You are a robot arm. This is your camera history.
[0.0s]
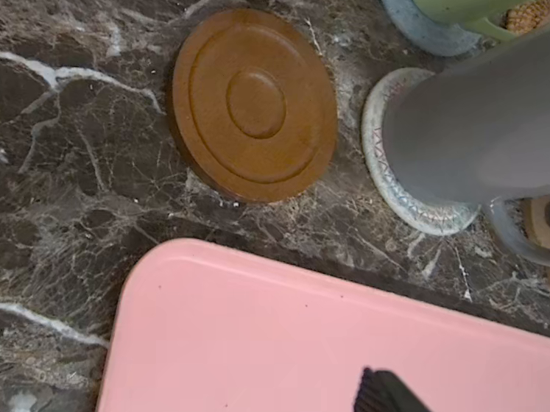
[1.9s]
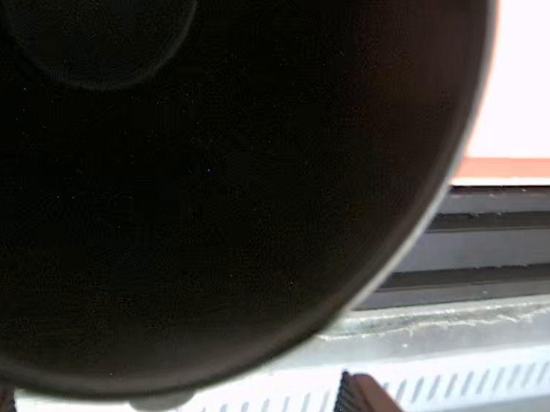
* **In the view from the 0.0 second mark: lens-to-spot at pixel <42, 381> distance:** 9 in
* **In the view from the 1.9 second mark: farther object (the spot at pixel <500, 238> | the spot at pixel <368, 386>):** The spot at pixel <500, 238>
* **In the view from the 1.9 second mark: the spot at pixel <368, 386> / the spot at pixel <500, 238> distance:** 8 in
